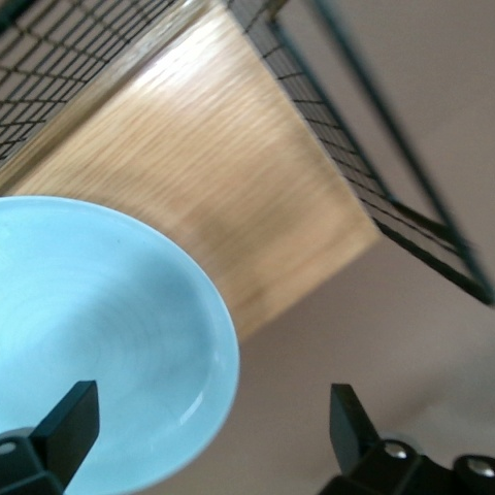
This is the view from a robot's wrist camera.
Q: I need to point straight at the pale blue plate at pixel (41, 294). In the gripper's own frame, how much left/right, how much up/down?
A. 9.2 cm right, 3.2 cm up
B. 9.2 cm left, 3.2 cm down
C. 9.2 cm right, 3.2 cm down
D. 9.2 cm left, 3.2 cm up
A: D.
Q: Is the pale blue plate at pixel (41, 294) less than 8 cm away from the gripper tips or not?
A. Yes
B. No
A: B.
